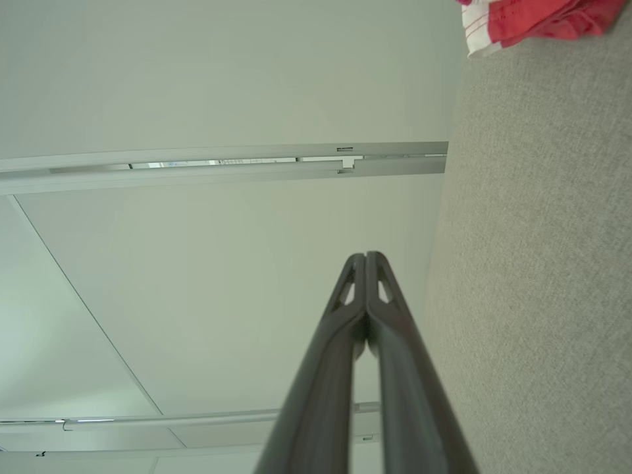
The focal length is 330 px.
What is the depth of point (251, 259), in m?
0.82
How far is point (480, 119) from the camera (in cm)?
29.0
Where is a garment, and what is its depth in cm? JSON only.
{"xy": [503, 22], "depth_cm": 17.1}
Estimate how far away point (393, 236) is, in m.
0.83
